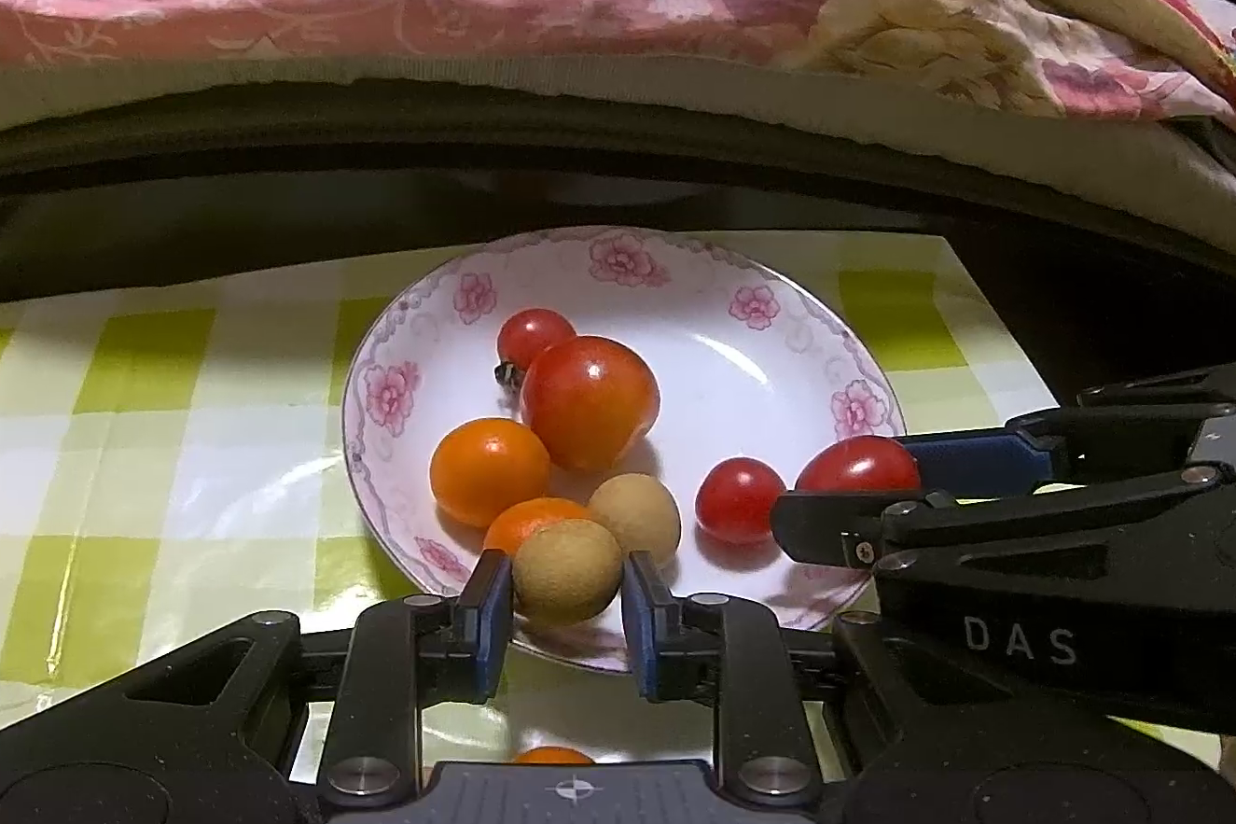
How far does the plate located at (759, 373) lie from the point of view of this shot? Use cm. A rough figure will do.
26 cm
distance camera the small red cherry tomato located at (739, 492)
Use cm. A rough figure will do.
20 cm
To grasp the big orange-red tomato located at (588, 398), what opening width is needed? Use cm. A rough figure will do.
4 cm
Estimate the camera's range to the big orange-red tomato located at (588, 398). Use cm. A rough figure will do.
21 cm
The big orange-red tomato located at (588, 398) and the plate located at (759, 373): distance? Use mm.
86 mm
